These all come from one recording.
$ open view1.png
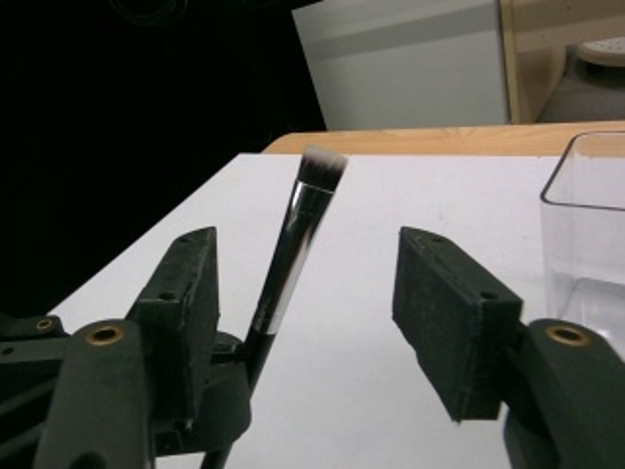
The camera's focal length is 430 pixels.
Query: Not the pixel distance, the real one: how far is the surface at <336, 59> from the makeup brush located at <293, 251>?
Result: 1.67 metres.
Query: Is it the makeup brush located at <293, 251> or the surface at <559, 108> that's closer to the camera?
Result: The makeup brush located at <293, 251>.
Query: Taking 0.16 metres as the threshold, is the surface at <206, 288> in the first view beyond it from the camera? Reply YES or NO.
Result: NO.
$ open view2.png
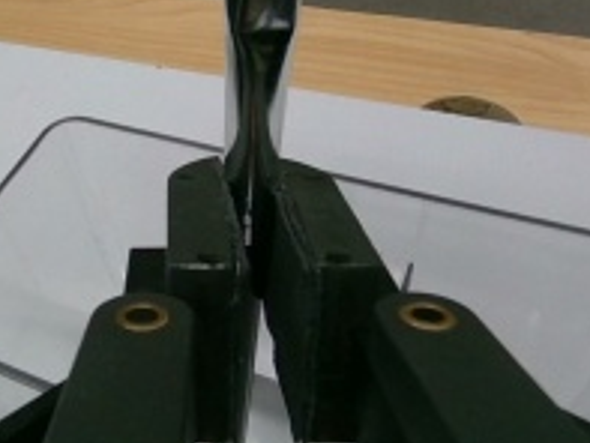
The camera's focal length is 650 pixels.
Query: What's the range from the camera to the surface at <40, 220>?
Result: 0.14 metres.
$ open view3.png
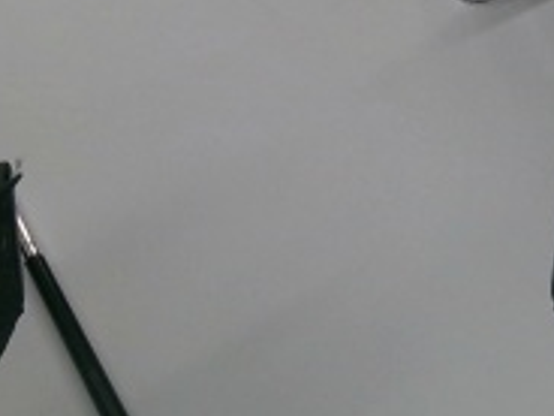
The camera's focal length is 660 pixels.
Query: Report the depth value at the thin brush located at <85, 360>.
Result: 0.21 metres.
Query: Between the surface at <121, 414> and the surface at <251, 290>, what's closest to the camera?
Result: The surface at <121, 414>.
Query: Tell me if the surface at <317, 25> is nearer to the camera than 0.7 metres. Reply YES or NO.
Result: YES.
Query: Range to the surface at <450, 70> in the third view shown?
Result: 0.32 metres.
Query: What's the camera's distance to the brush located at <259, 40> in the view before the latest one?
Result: 0.09 metres.
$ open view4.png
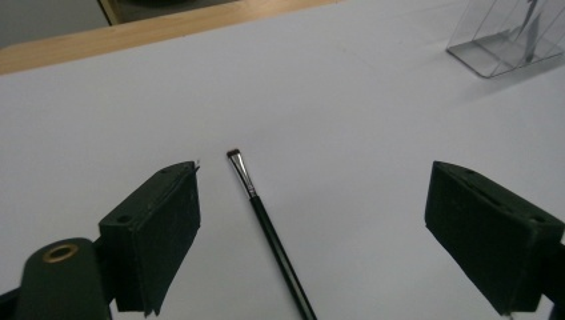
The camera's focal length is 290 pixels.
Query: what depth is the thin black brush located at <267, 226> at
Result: 0.19 metres.
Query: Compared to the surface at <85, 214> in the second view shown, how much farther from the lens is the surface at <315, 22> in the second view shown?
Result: 0.21 metres.
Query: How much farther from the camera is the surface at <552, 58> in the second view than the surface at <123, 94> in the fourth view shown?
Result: 0.08 metres.
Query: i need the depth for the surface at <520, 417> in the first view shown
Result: 0.07 metres.
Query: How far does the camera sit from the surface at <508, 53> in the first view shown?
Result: 1.32 metres.
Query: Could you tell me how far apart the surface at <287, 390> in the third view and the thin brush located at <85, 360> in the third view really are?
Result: 0.06 metres.
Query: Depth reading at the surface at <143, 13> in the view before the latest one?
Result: 0.34 metres.
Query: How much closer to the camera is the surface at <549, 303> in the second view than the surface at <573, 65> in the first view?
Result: 1.67 metres.
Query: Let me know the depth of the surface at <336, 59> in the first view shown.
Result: 1.63 metres.
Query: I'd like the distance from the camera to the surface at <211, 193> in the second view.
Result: 0.10 metres.
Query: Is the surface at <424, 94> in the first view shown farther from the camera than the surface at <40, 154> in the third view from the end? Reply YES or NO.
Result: YES.
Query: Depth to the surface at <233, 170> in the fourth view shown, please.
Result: 0.22 metres.
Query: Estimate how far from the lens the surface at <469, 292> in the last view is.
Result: 0.17 metres.
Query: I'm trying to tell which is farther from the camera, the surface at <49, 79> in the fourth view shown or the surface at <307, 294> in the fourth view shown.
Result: The surface at <49, 79> in the fourth view shown.
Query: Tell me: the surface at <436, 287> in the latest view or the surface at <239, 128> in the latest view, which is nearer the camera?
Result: The surface at <436, 287> in the latest view.
